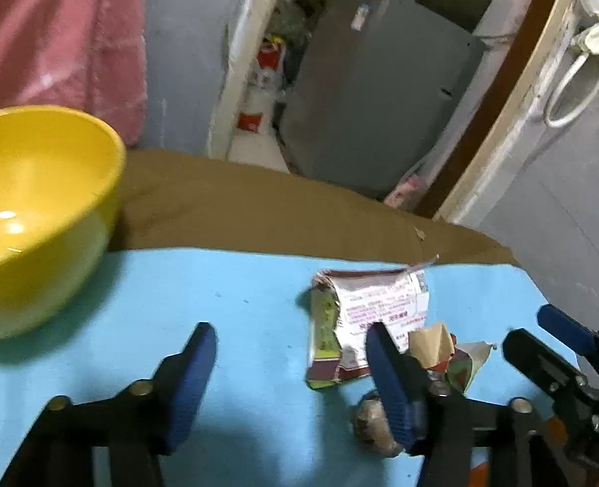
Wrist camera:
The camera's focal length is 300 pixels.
(1) For this image, determine the depth of the light blue cloth at <237, 293>.
Solution: In this image, the depth of the light blue cloth at <237, 293> is roughly 0.149 m.
(2) Can you tell me which is farther away, point <256, 338> or point <430, 132>?
Solution: Depth comparison of point <256, 338> and point <430, 132>: the farther is point <430, 132>.
(3) Who is nearer to the camera, point <345, 400> or point <287, 56>?
Solution: In this photo, of point <345, 400> and point <287, 56>, the one closer to the camera is point <345, 400>.
